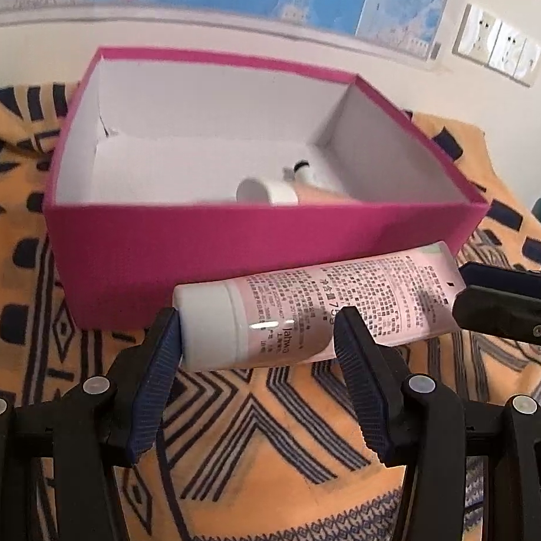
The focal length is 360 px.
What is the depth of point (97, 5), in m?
0.310
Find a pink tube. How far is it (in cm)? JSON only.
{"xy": [317, 307], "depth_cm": 13.1}
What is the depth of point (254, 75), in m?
0.364
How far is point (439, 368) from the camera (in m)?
0.239
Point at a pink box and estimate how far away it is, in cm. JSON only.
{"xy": [259, 243], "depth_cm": 18.9}
